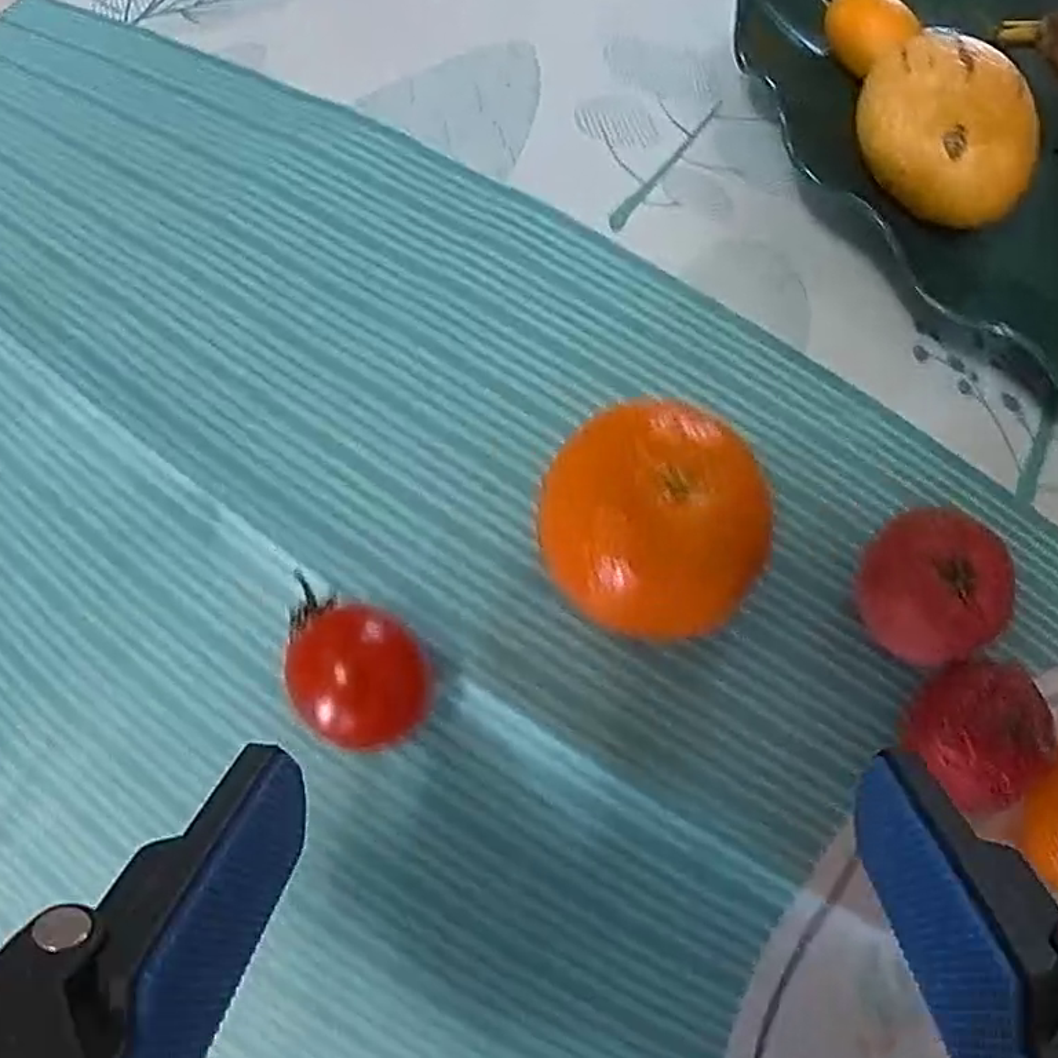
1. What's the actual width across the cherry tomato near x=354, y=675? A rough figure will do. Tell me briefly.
Probably around 3cm.
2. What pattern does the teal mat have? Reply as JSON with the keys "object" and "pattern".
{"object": "teal mat", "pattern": "thin parallel stripes"}
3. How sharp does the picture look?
It is a little soft, with slight blur on objects such as the fruit.
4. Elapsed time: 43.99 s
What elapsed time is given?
The elapsed time is 43.99 s.
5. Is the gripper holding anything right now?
No, its jaws are open with nothing held between them.
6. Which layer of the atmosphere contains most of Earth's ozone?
The stratosphere
